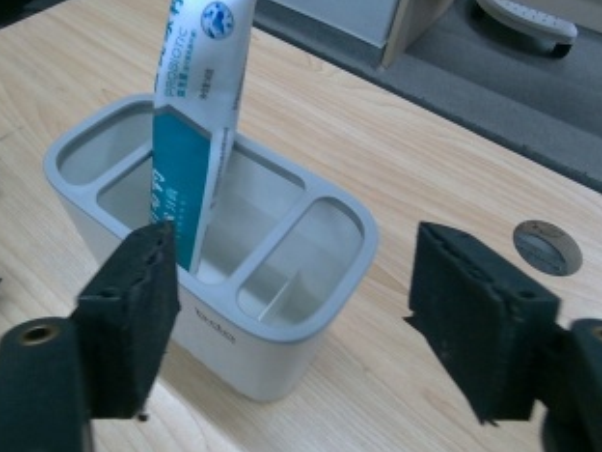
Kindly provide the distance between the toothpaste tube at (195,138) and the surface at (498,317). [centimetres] It's about 14.9 centimeters.
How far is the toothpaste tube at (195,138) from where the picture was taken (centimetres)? Close to 18.5 centimeters.
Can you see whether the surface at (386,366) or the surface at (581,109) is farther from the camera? The surface at (581,109) sits farther back.
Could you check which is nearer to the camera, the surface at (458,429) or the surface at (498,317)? The surface at (498,317) is closer to the camera.
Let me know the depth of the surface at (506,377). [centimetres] Somewhere near 7.3 centimeters.
